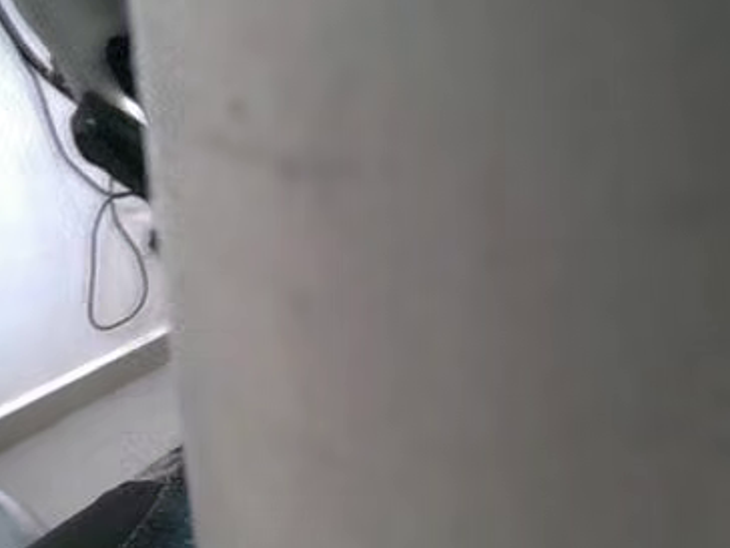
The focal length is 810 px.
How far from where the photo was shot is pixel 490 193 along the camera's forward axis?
4.7cm

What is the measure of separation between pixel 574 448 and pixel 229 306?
2.5 cm

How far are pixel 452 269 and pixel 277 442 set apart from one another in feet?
0.060

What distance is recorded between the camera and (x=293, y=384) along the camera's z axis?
0.055 meters

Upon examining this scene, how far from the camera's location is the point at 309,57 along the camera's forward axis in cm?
4.8

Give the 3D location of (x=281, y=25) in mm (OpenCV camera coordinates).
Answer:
(-5, -14, 48)

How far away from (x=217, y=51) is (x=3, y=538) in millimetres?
366

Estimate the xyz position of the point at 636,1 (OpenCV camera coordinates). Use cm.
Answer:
(1.4, -1.4, 4.3)

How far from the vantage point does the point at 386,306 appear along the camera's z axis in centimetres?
5.1

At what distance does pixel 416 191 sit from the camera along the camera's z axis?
4.8 centimetres

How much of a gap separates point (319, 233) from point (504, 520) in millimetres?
23

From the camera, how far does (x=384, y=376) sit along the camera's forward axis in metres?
0.052

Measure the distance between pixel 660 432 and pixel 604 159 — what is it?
0.018 meters

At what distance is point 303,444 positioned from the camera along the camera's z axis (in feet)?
0.184

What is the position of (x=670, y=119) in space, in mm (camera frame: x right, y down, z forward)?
(17, -8, 45)

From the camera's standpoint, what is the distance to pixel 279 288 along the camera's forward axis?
0.053 meters

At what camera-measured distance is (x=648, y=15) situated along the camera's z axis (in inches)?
1.70
